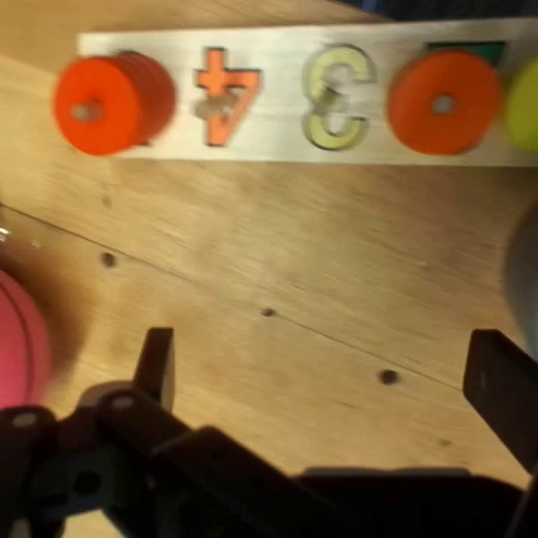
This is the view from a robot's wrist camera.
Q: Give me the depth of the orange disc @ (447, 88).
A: 19.0 centimetres
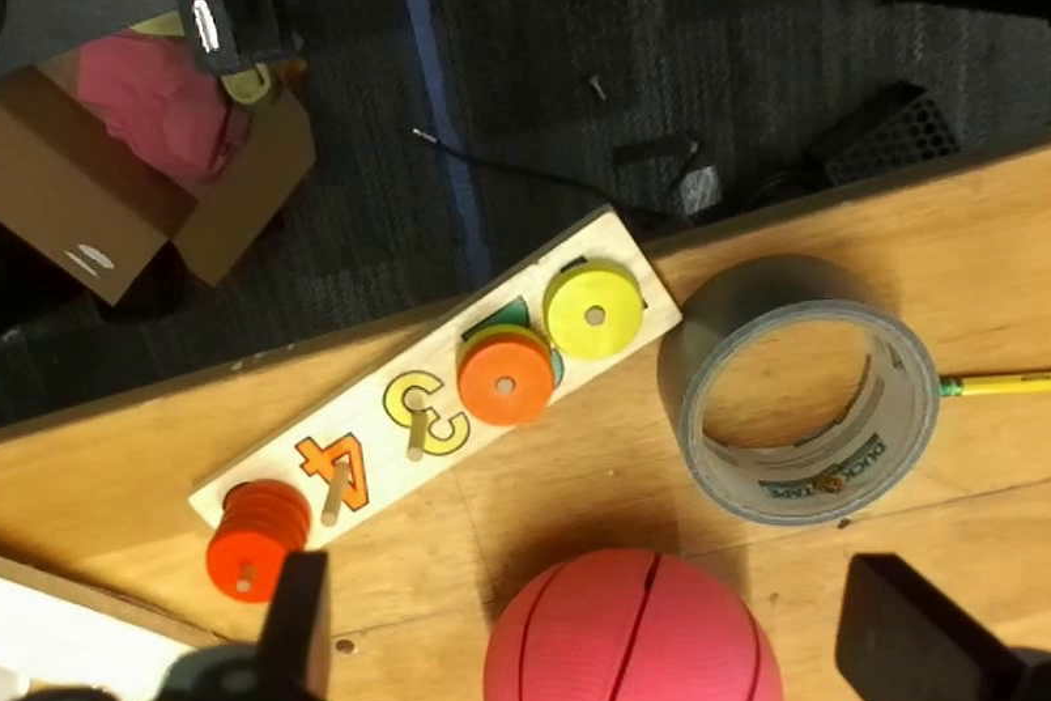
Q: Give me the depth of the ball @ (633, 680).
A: 34.8 centimetres
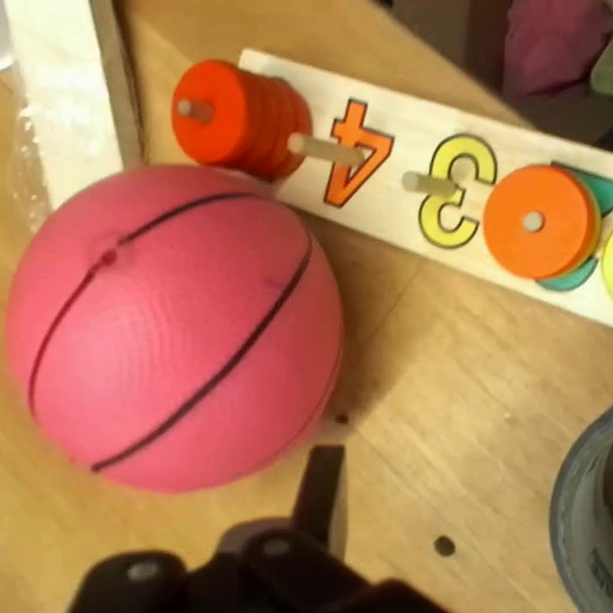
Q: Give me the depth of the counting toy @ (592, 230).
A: 23.7 centimetres
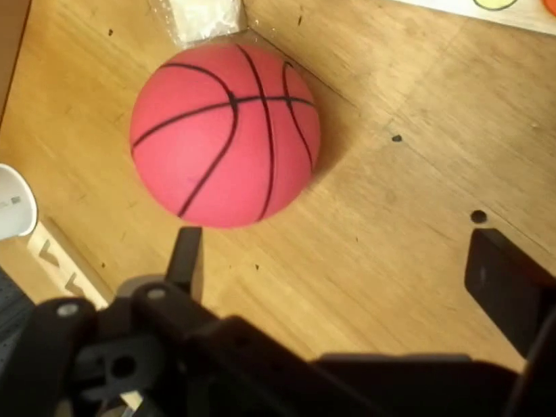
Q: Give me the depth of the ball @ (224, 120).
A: 25.6 centimetres
